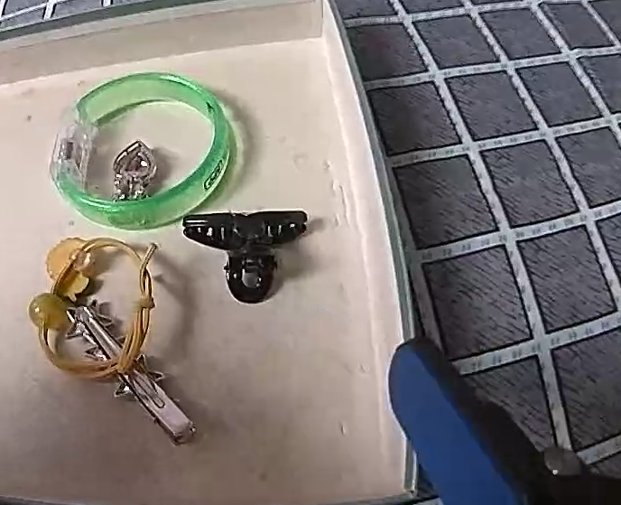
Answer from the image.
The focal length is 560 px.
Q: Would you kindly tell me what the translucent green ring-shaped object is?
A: A green plastic bracelet
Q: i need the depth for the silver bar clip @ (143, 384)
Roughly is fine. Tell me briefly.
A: I'd say 171 millimeters.
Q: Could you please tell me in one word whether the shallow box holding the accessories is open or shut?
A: Open
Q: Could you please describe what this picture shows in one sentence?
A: A shallow, light-coloured box holding a few hair accessories and pieces of jewellery rests on a dark checked cloth, with a blue and black gripper tip at the lower right.
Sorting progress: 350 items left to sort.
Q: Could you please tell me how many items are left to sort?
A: 350 items
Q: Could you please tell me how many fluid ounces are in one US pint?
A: There are 16 US fluid ounces in one US pint.
